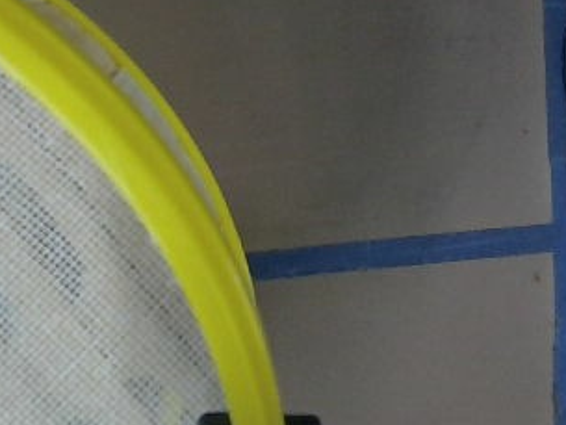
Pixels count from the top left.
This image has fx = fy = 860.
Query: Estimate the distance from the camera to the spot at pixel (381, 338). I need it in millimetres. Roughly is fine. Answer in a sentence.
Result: The distance from the camera to the spot at pixel (381, 338) is 300 millimetres.
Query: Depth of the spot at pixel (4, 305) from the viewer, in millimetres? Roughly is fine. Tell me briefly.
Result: The depth of the spot at pixel (4, 305) is 154 millimetres.
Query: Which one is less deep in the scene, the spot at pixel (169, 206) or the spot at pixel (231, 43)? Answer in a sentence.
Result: Between the spot at pixel (169, 206) and the spot at pixel (231, 43), the lens is nearest to the spot at pixel (169, 206).
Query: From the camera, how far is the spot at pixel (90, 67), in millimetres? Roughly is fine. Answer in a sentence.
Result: From where the picture was taken, the spot at pixel (90, 67) is about 115 millimetres away.
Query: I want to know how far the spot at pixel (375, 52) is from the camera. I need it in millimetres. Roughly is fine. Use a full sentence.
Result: The camera's distance to the spot at pixel (375, 52) comes out to 279 millimetres.
